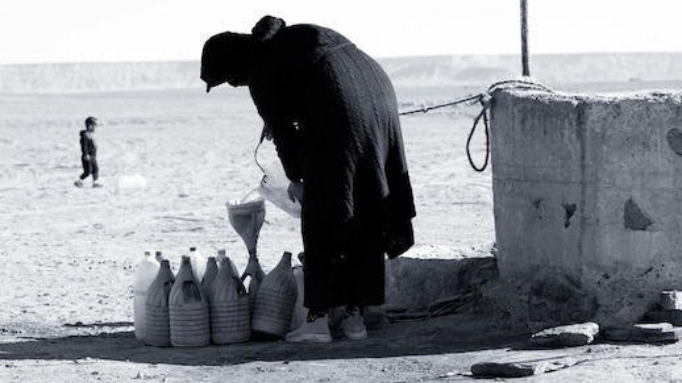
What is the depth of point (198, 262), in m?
12.455
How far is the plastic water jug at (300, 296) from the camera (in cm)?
1223.4
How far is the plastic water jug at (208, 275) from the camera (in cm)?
1211.0
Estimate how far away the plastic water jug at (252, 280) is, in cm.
1233.8
